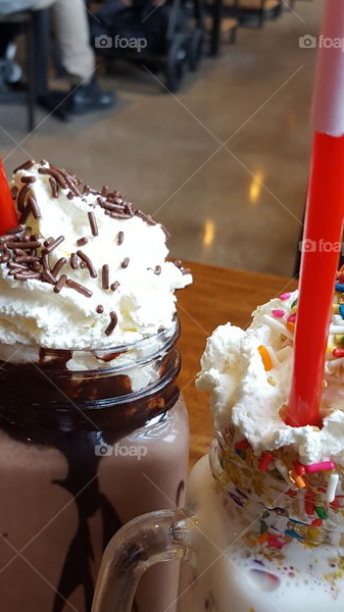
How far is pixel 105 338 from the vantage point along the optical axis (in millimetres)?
562

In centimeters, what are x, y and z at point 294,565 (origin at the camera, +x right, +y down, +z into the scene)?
(6, 13, 49)

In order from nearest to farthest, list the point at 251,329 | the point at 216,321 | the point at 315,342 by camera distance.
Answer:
the point at 315,342 < the point at 251,329 < the point at 216,321

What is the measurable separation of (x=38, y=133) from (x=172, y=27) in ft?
3.46

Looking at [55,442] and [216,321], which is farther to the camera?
[216,321]

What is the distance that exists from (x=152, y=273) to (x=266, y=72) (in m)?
4.92

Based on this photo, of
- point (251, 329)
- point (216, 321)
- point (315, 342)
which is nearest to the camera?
point (315, 342)

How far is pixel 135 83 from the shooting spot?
5006mm

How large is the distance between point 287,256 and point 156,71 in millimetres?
2442

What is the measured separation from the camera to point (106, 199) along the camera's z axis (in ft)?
2.03

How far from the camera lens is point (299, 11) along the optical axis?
7.28 m

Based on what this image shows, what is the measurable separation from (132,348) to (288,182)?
3220mm

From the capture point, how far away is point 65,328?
56cm

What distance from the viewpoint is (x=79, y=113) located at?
4.41 m

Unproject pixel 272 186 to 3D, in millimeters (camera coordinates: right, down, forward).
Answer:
(371, -440, 3691)

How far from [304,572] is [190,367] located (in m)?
0.47

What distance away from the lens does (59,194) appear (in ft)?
1.96

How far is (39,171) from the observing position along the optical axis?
2.01ft

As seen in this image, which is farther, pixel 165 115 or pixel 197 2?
pixel 197 2

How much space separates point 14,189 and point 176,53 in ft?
14.5

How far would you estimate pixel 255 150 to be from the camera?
13.4 feet

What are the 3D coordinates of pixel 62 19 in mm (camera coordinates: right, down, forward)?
(-475, -1241, 4422)

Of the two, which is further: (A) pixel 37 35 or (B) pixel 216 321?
(A) pixel 37 35
